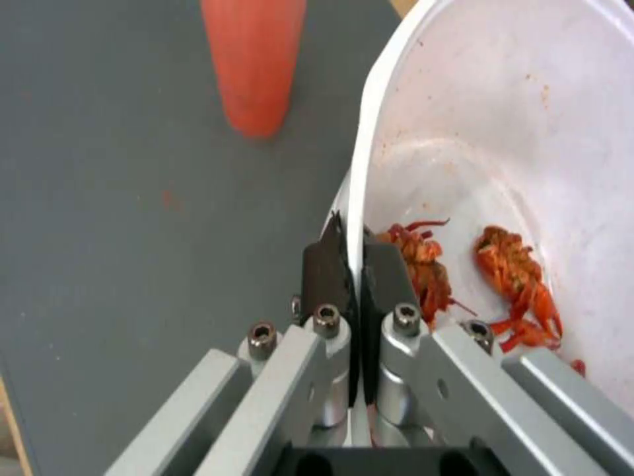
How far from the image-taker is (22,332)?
0.21 meters

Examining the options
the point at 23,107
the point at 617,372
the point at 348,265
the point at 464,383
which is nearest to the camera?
the point at 464,383

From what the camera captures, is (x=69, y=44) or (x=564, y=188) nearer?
(x=564, y=188)

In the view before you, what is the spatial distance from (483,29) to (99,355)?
0.910 feet

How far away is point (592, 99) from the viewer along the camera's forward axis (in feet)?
0.62

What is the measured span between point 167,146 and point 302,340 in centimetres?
22.5

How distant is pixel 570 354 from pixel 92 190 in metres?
0.35

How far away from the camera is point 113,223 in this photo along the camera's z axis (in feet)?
0.77

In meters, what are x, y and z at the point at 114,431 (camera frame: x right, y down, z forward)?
(-0.128, 0.092, 0.200)

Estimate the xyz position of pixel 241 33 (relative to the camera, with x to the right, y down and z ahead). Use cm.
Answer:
(-4.5, -9.1, 18.9)

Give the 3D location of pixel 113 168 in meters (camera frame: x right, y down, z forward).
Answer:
(-0.157, -0.040, 0.246)

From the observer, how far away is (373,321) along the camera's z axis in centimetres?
9.5

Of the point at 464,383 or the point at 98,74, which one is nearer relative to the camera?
the point at 464,383

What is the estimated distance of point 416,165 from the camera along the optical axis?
20.9 cm

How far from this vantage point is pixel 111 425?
0.20 meters

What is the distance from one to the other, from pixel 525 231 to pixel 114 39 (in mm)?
353

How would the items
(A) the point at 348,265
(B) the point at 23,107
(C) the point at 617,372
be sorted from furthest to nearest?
(B) the point at 23,107, (C) the point at 617,372, (A) the point at 348,265

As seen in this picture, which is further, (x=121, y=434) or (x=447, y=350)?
(x=121, y=434)

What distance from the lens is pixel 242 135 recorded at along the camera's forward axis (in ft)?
0.88

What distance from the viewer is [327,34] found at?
0.32 m

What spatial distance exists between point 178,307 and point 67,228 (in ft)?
0.30

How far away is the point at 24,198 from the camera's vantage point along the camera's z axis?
0.23 m

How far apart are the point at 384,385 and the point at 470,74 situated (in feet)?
0.53
